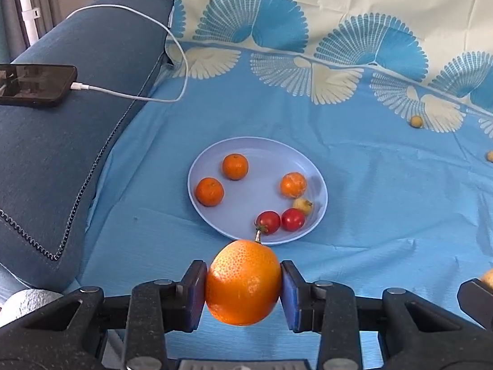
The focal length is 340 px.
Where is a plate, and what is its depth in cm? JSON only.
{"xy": [250, 196], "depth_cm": 46.7}
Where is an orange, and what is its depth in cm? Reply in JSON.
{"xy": [245, 273], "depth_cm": 12.8}
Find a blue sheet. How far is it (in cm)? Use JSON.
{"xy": [422, 216], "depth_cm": 47.9}
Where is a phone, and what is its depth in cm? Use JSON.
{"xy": [12, 84], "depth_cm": 32.3}
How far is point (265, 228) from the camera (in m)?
0.415
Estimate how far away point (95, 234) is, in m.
0.402
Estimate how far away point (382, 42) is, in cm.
67.4
